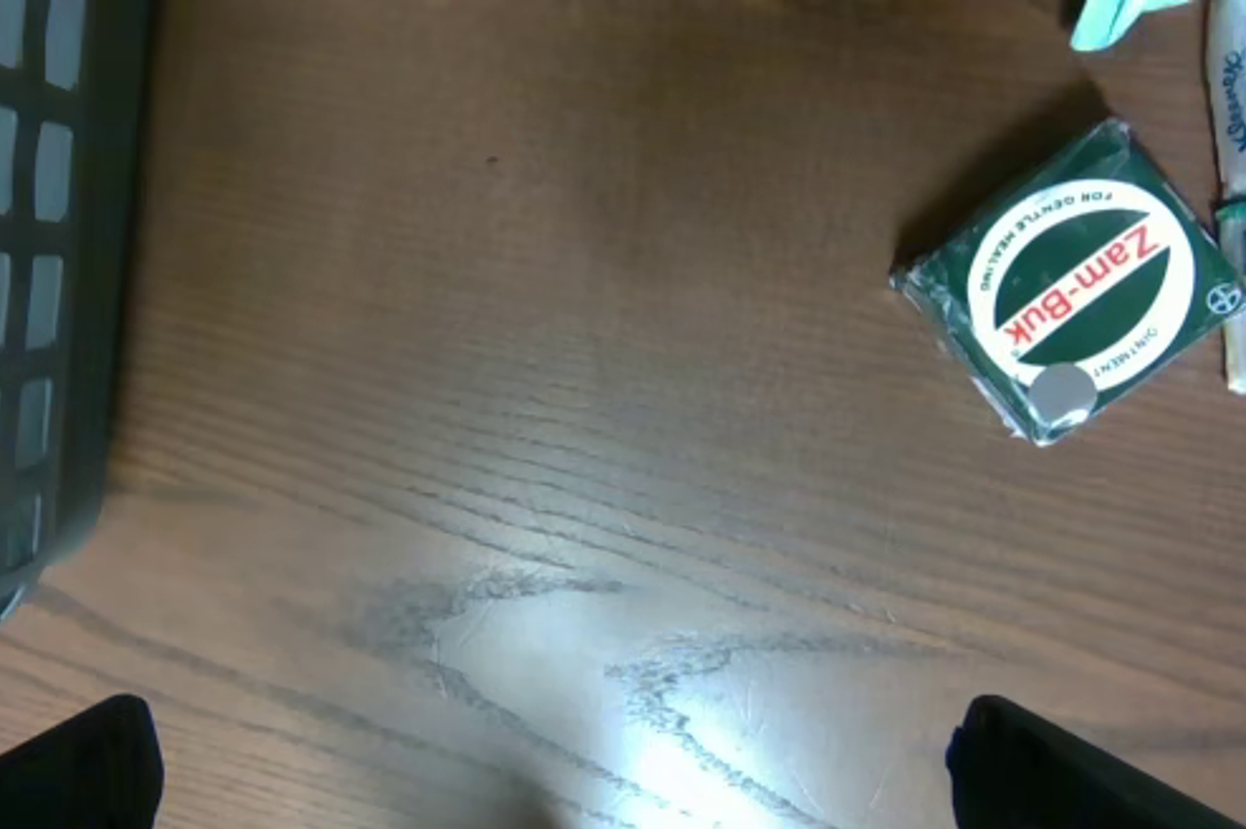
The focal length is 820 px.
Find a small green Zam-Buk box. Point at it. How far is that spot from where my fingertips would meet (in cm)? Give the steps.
Where the fingertips would meet: at (539, 747), depth ≈ 9.5 cm
Small green Zam-Buk box: at (1082, 281), depth ≈ 21.5 cm
Forward = object depth - fingertip depth = 21.5 - 9.5 = 12.0 cm
Right of the fingertips ≈ 14.2 cm
Down from the fingertips ≈ -8.0 cm
Straight-line distance = √(forward² + right² + down²) = √(12.0² + 14.2² + (-8.0)²) = 20.2 cm
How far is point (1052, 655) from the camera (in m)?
0.256
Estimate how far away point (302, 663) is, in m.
0.303
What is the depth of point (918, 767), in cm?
26.9
